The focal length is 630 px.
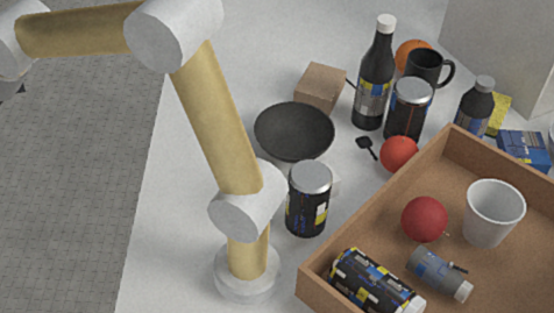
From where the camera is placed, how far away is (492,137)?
1178mm

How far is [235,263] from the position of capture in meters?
0.89

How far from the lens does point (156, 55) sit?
2.134ft

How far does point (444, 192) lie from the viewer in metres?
1.09

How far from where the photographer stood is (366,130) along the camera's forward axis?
1.18 meters

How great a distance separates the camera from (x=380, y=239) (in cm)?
101.6

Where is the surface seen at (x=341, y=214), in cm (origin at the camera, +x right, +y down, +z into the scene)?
(10.5, 9.4, 104.8)

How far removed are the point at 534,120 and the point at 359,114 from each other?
34.0 cm

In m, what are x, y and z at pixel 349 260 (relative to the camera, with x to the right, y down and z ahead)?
(0.102, 0.145, 0.907)

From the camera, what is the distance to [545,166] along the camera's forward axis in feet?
3.65

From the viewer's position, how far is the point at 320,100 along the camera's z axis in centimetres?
118.0

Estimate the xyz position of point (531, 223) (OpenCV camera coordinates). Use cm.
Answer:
(40.7, 10.7, 105.1)

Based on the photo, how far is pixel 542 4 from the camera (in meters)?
1.08
